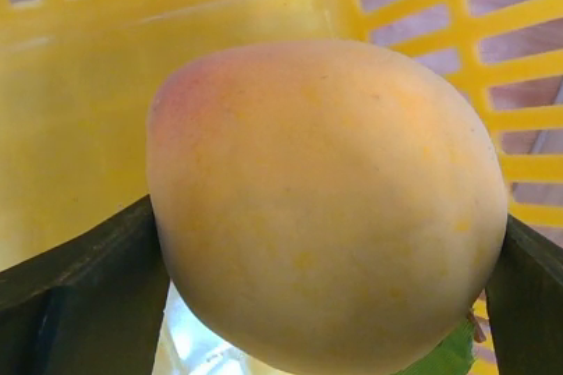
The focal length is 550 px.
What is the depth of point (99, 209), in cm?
16.7
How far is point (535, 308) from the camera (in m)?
0.106
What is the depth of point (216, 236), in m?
0.105
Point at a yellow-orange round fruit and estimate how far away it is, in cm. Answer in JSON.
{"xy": [328, 193], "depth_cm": 10.3}
